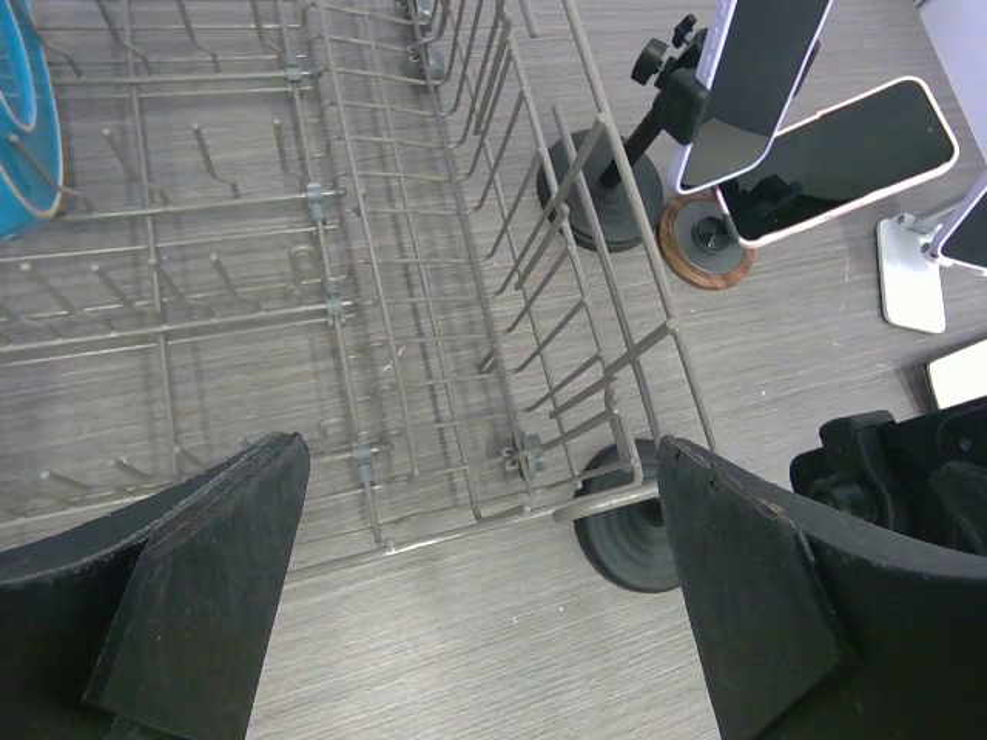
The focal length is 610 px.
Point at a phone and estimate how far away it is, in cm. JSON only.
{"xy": [885, 139], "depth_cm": 41.8}
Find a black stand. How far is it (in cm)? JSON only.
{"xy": [676, 108], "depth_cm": 33.2}
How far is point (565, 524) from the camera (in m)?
0.440
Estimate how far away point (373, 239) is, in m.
0.461
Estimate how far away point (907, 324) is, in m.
0.557
